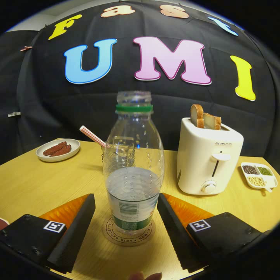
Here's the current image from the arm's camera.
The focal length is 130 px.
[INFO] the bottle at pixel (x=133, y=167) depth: 3.7 inches.
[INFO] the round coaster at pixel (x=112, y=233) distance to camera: 5.5 inches.
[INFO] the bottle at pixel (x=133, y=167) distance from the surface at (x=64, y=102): 28.1 inches.
